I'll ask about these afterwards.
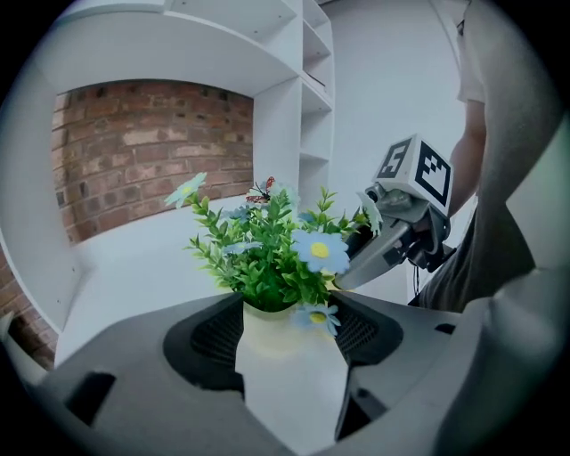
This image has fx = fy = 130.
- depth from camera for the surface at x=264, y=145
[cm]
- 47 cm
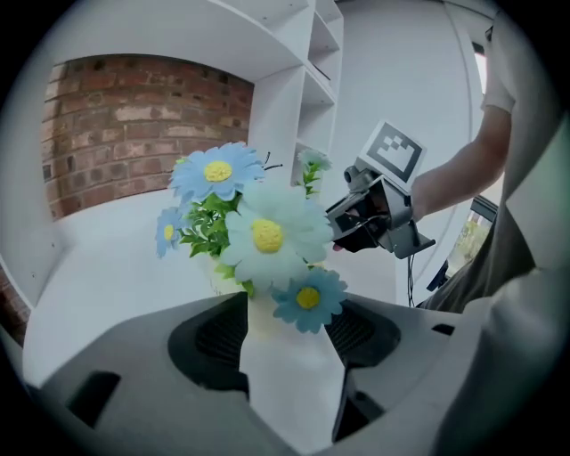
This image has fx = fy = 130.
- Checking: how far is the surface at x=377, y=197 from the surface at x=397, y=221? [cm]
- 3 cm
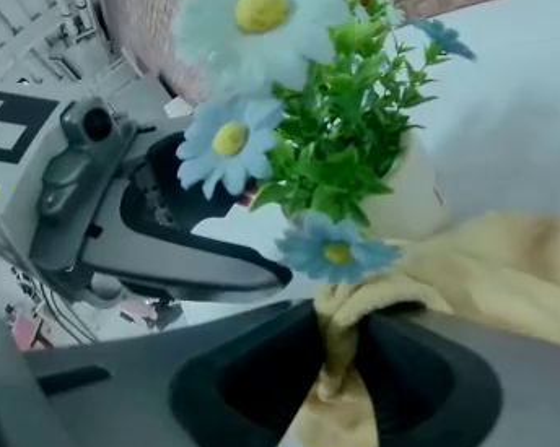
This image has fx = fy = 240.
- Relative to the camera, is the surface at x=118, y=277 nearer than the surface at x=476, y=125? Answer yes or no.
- yes
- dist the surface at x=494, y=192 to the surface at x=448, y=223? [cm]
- 4 cm
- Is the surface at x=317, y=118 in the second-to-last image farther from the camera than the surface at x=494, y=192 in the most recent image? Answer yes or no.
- yes
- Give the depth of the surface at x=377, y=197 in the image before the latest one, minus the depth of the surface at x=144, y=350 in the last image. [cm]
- 6 cm
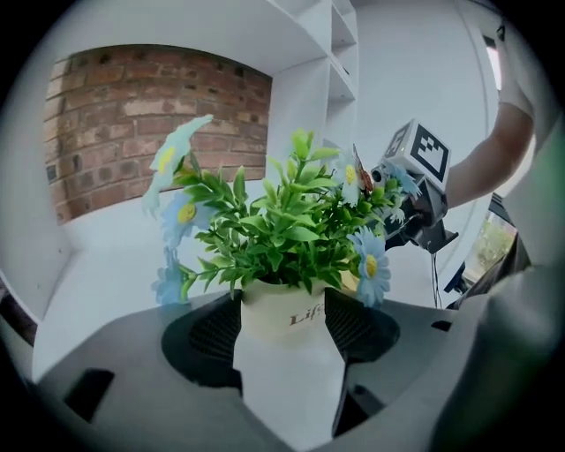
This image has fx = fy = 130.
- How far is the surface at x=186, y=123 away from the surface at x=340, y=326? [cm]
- 56 cm
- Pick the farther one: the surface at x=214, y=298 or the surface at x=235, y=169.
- the surface at x=235, y=169
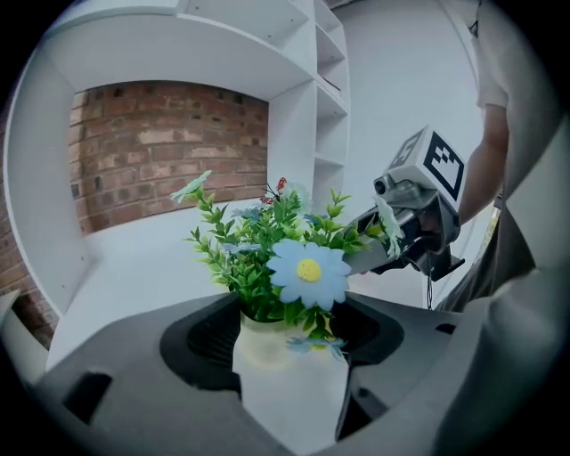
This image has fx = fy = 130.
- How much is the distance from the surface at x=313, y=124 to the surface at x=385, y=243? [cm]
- 42 cm
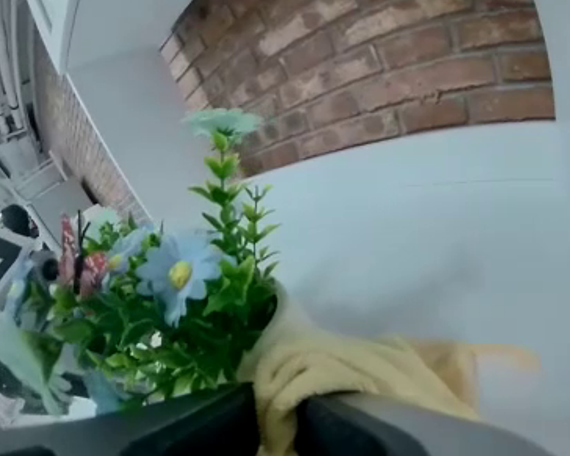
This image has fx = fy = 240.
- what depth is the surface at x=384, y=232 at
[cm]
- 26 cm
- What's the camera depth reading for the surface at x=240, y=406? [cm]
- 8 cm
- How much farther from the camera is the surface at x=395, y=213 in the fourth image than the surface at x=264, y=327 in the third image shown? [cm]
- 3 cm
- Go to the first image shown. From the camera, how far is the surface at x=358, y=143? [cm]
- 51 cm
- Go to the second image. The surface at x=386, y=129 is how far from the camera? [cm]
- 10 cm
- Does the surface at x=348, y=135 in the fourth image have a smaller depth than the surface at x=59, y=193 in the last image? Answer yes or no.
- yes
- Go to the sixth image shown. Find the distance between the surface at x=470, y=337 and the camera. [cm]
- 14 cm
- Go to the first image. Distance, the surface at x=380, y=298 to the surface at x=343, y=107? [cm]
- 76 cm
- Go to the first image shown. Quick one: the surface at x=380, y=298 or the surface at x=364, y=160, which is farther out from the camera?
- the surface at x=364, y=160
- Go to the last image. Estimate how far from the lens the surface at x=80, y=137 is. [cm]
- 138 cm
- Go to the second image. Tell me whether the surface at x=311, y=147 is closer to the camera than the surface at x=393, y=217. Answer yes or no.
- no
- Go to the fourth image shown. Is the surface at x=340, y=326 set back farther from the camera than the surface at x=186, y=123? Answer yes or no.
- no
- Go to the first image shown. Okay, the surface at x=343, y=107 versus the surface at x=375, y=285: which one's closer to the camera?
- the surface at x=375, y=285
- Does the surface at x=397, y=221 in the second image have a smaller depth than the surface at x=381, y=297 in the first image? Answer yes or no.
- yes
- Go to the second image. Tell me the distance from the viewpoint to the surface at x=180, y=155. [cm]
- 38 cm
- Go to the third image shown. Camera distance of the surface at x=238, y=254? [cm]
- 11 cm
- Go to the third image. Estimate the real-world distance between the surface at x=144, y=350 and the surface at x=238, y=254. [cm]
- 5 cm
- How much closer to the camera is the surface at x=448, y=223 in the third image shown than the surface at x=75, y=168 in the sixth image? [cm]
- 176 cm
